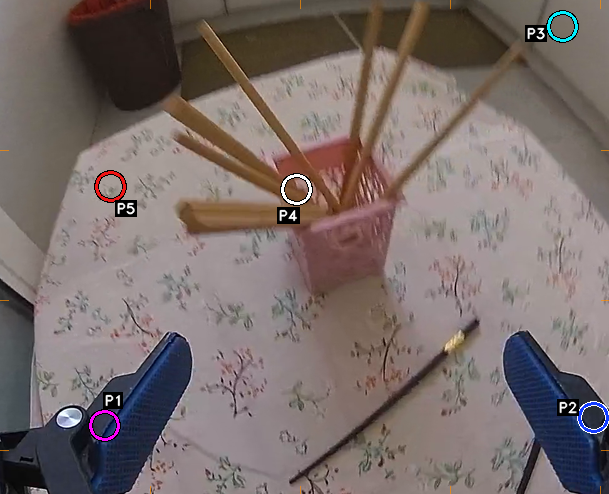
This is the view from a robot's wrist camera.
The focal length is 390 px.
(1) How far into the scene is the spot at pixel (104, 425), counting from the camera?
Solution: Looks like 7 centimetres.
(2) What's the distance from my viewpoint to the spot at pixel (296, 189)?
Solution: Looks like 25 centimetres.
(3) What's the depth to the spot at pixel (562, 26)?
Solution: Close to 70 centimetres.
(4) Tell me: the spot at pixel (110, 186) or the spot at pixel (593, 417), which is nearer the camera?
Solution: Closer: the spot at pixel (593, 417)
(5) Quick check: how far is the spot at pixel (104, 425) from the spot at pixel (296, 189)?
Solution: roughly 20 centimetres
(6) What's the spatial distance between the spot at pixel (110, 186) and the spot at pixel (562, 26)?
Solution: It's about 105 centimetres.
